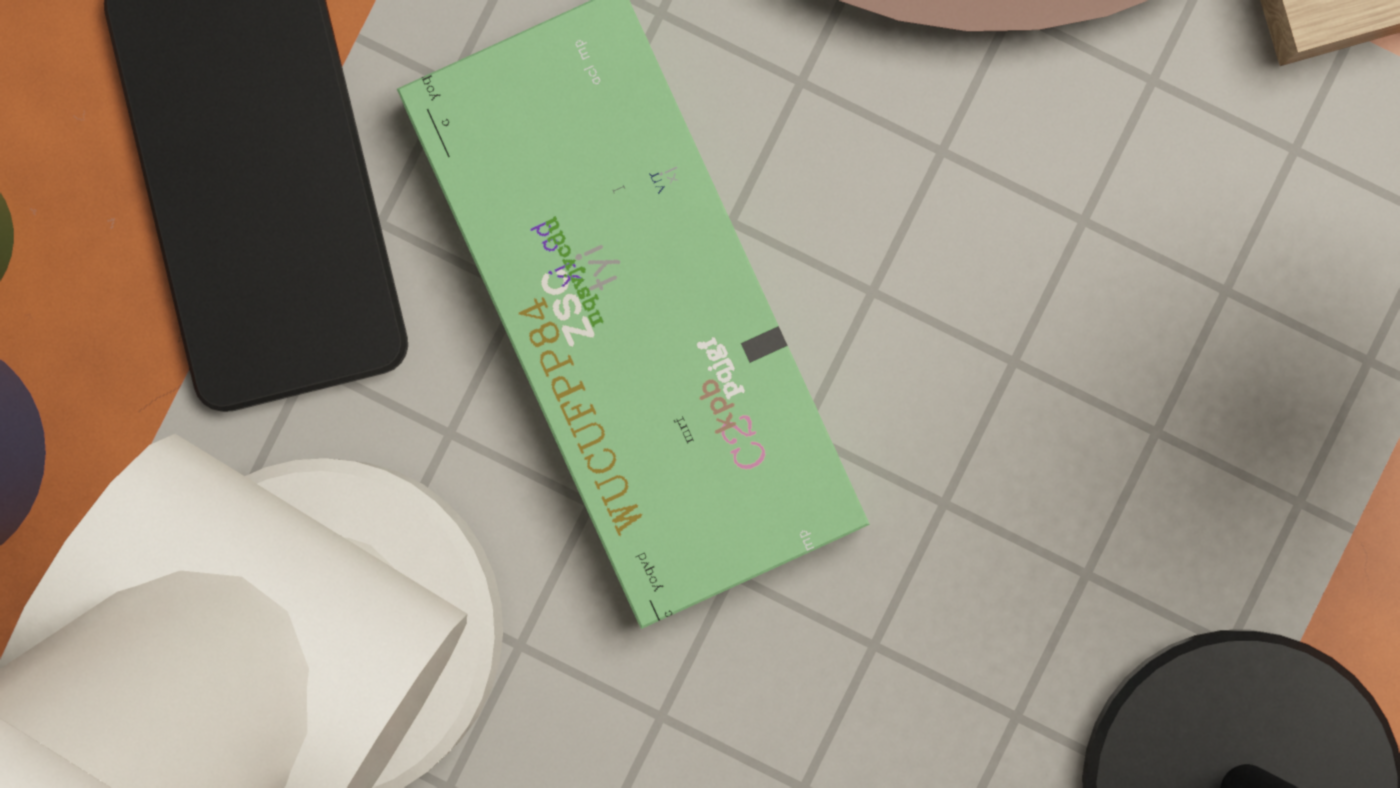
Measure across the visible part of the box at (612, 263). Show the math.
Physical size ≈ 18.8 cm
Opposite edges: (509, 37), (755, 576)
Size in the image = √((755 − 509)² + (576 − 37)²) = 592 px
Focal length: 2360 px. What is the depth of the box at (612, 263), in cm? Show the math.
Depth = focal length × physical size ÷ size in the image = 2360 × 18.8 ÷ 592 = 74.9 cm
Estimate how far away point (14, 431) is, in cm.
74.0
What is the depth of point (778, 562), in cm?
74.3
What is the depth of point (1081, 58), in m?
0.771
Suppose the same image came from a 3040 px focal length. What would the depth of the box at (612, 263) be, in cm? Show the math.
Depth = focal length × physical size ÷ size in the image = 3040 × 18.8 ÷ 592 = 96.5 cm
